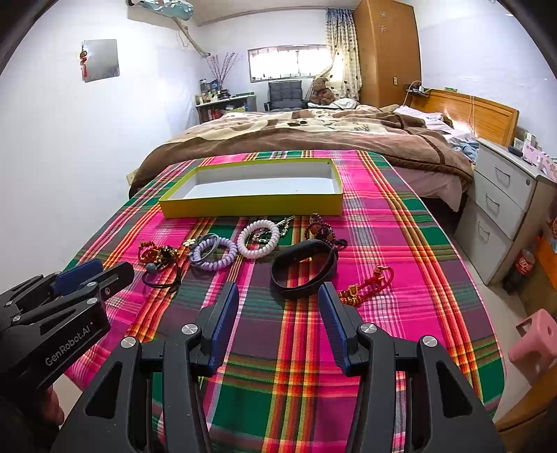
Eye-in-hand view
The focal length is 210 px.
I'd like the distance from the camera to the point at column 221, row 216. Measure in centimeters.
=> Measured from the camera, the point at column 221, row 216 is 30.6 cm away.
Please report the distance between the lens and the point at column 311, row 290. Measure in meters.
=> Measured from the camera, the point at column 311, row 290 is 0.177 m away.
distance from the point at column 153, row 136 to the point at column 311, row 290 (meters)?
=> As the crow flies, the point at column 153, row 136 to the point at column 311, row 290 is 2.187 m.
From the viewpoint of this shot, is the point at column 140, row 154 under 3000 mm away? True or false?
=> True.
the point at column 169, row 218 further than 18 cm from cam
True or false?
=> True.
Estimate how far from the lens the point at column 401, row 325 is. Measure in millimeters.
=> The distance between the lens and the point at column 401, row 325 is 146 mm.
